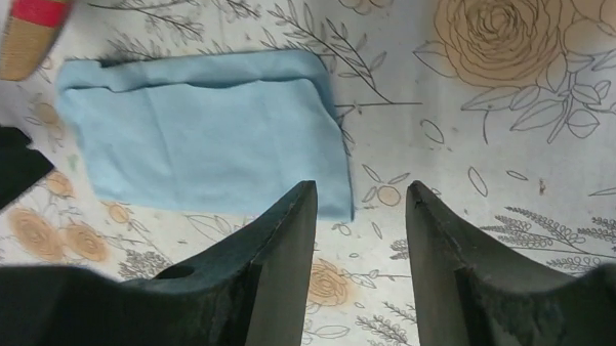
From the hand's current position, the small blue cloth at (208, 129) is to the left.
For the fingertips to be even with the small blue cloth, the arm must advance 1.6 in.
